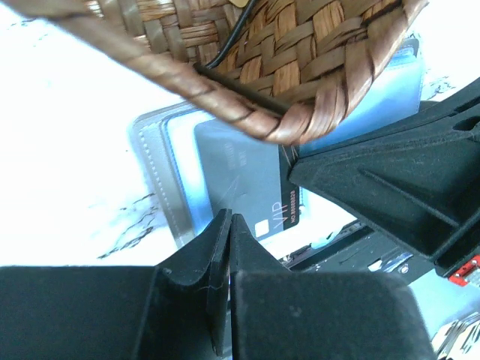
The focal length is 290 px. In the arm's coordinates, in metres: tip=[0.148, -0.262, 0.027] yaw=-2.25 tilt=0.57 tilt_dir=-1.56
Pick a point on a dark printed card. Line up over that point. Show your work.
Dark printed card: pixel (245, 170)
Where the gripper would land: (217, 204)
Error right in the picture ≈ 0.012 m
Error up in the picture ≈ 0.023 m
Picture right, in the arm's axes = (cos(yaw), sin(yaw)) = (cos(-2.25), sin(-2.25)) = (-0.628, -0.778)
Picture up, in the arm's axes = (-sin(yaw), cos(yaw)) = (0.778, -0.628)
Move = error right × picture right + error up × picture up = 0.012 × (-0.628, -0.778) + 0.023 × (0.778, -0.628) = (0.010, -0.024) m
New position = tip + move = (0.148, -0.262) + (0.010, -0.024) = (0.158, -0.286) m
Distance to move = √(0.010² + (-0.024)²) = 0.026 m
Lined up already (within 0.02 m)? 0.026 ≥ 0.02, so no
